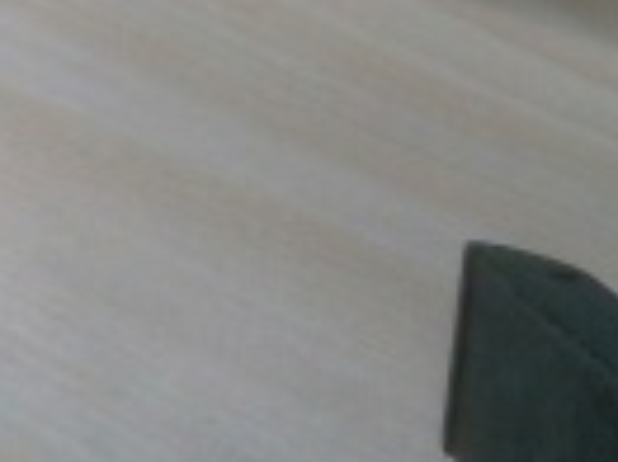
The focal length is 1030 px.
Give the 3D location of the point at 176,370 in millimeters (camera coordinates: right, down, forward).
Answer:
(-19, 20, 148)

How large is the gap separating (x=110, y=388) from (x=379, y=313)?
0.134ft

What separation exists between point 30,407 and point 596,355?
0.089 meters

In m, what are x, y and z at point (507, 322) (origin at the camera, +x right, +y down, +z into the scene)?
(0.017, 0.008, 0.094)

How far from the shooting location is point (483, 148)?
172mm

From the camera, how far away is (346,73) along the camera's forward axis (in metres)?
0.179

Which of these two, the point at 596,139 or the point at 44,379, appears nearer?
the point at 44,379

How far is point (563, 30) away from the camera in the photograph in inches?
7.31

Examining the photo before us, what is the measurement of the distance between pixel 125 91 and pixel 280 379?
2.31 inches

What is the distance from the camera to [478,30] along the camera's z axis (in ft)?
0.607

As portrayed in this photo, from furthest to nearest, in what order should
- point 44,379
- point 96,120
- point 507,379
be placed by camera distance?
point 96,120, point 44,379, point 507,379

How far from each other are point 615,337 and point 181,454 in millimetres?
74

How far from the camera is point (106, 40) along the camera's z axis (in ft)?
0.591

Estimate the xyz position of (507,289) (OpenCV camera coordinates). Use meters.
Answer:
(0.017, 0.005, 0.094)

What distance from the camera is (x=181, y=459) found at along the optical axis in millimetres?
141

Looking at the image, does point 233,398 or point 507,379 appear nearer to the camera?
point 507,379

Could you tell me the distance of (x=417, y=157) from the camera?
17.0 cm

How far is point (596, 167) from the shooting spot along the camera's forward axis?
0.171 metres

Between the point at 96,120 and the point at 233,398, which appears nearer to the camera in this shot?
the point at 233,398

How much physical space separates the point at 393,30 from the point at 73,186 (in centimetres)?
6.2

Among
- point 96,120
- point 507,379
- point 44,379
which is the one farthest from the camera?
point 96,120

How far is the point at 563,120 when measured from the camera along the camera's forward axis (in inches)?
6.92
